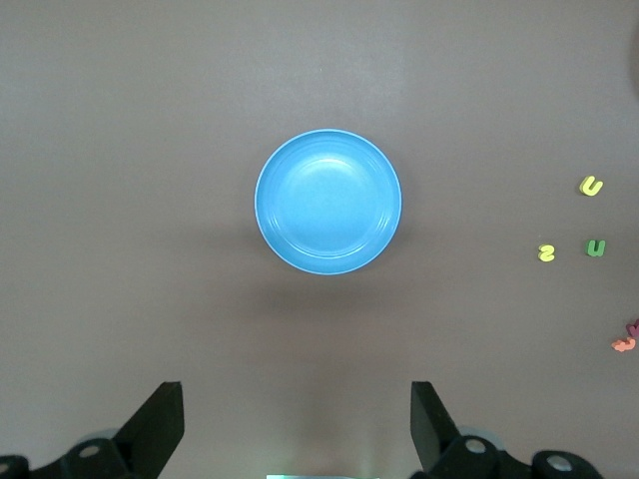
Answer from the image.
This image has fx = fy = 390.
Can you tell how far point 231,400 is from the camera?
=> Roughly 620 mm
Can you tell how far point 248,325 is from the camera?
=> Roughly 588 mm
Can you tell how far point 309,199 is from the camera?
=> Roughly 534 mm
